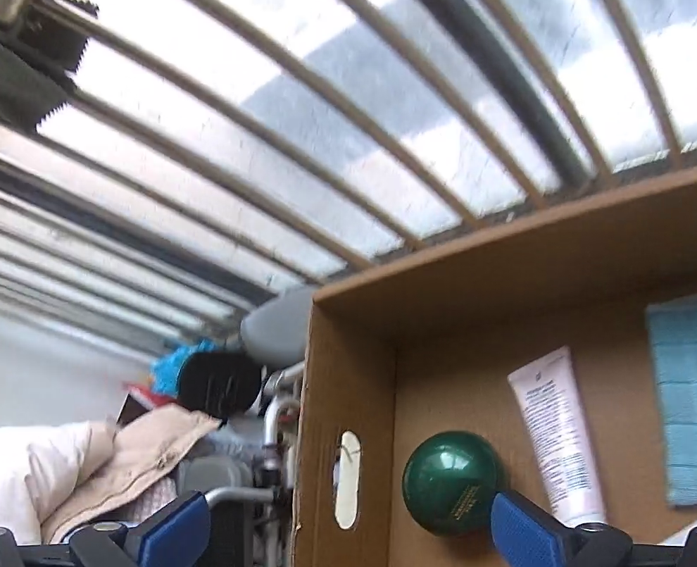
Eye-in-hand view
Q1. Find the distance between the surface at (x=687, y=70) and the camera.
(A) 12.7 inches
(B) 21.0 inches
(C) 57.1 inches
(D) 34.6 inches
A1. (B)

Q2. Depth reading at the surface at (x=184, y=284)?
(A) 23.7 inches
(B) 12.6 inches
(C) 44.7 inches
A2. (C)

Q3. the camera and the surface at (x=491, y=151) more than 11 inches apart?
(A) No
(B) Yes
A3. (B)

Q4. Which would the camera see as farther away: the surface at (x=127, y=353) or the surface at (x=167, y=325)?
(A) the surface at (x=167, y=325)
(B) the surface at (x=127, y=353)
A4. (B)

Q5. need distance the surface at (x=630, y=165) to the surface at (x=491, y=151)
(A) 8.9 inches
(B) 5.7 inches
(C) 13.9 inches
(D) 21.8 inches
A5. (A)

